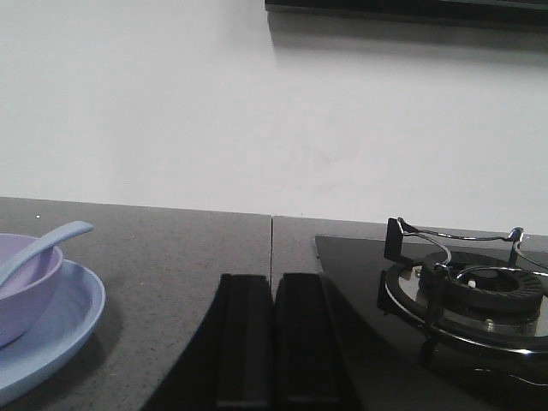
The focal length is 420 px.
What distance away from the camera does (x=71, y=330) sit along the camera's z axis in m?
0.33

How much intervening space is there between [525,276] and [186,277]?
34.7cm

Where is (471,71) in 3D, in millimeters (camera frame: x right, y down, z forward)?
(299, -184, 649)

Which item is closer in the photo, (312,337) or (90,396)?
(312,337)

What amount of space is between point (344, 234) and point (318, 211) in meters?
0.08

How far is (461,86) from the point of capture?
654 mm

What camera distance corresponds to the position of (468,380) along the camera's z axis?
31.6 cm

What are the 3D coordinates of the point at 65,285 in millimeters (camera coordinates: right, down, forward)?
(-186, 83, 382)

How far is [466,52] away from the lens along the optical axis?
2.105 ft

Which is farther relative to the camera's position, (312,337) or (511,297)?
(511,297)

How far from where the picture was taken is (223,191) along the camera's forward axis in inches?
27.40

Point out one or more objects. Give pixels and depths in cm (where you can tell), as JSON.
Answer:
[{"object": "black glass hob", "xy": [360, 283]}, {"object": "bowl", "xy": [26, 295], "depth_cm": 28.8}]

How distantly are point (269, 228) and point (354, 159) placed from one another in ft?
0.59

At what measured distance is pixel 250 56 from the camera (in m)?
0.64

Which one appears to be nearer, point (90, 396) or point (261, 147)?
point (90, 396)

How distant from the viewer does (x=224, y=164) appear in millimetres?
685

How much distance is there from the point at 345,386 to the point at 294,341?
16 mm

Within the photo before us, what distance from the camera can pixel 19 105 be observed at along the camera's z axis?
2.177 ft
